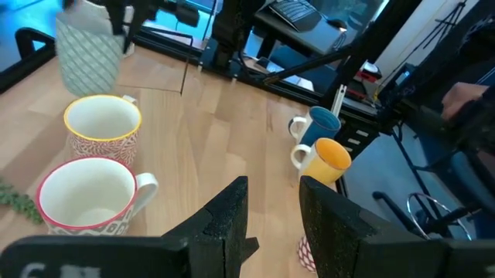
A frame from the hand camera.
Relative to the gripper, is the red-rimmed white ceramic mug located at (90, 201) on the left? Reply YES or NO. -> YES.
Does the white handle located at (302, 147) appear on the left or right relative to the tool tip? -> right
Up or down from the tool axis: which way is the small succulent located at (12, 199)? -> down
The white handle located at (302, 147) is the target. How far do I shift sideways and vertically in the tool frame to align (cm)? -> right by 10.2, down by 14.2
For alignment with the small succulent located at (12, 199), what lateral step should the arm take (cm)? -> left by 33.7
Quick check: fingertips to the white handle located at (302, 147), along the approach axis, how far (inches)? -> 16.2
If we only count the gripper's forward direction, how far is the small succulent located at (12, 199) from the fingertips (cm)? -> 19.6
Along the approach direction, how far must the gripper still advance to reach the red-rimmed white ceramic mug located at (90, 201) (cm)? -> 16.4
